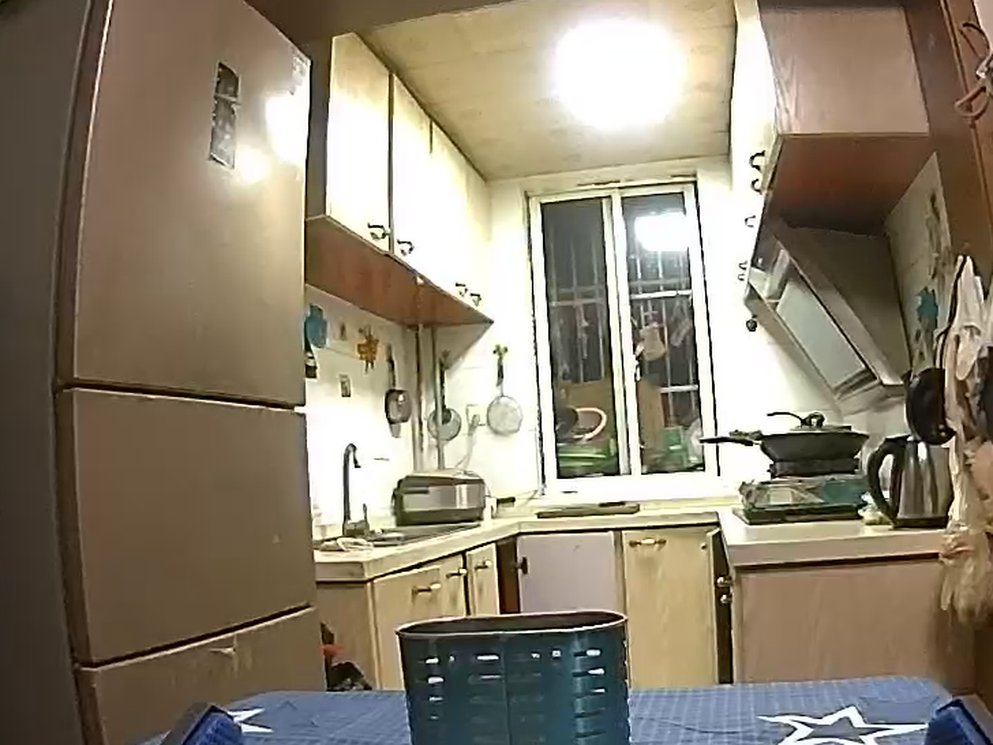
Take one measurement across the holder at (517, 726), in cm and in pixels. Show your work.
True span ~ 14.9 cm
Edge pixels: (408, 731), (631, 718)
Span in the image = sqrt((631 - 408)**2 + (731 - 718)**2) = 223 px
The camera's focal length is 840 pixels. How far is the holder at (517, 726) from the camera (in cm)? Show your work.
Depth = focal length * true span / span in the image = 840 * 14.9 / 223 = 56.1 cm
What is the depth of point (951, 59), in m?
1.428
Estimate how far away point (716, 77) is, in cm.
275.7
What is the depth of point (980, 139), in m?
1.368
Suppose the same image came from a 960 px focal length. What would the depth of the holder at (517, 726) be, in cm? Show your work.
Depth = focal length * true span / span in the image = 960 * 14.9 / 223 = 64.1 cm
